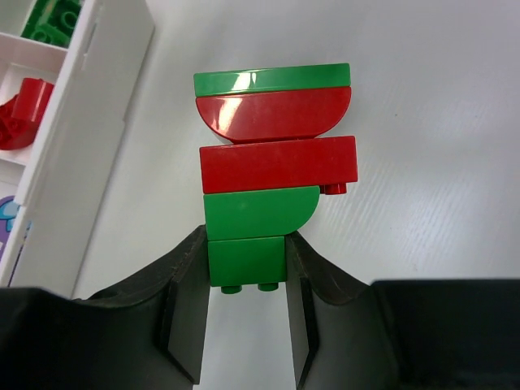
<question>Is the list [the green lego at <249, 260>, the green brick at <331, 75>] already sorted by image x from largest to smallest, with x growing rightward?</question>
<answer>No</answer>
<question>If this picture were rotated 90 degrees counterclockwise, which of the green brick at <331, 75> or the green lego at <249, 260> would be further left?</question>
<answer>The green brick</answer>
<question>Which way, leftward or rightward in the camera's view, must the green lego at <249, 260> be slid to knock into the green brick at <331, 75>?</question>
<answer>Rightward</answer>
